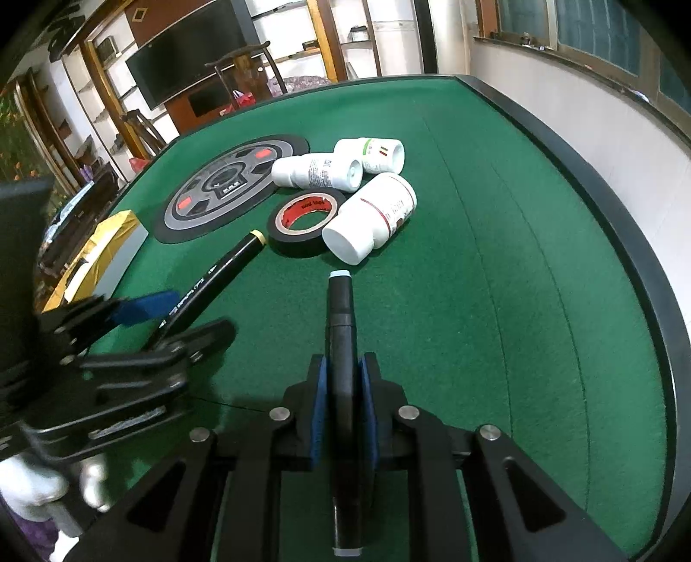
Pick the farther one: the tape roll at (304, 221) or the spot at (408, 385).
The tape roll at (304, 221)
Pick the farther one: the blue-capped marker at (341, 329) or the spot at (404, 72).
The spot at (404, 72)
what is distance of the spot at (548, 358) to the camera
10.7 centimetres
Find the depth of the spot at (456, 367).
11.9 centimetres
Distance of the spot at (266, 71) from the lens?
146.7 centimetres
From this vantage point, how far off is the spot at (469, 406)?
10.7 centimetres
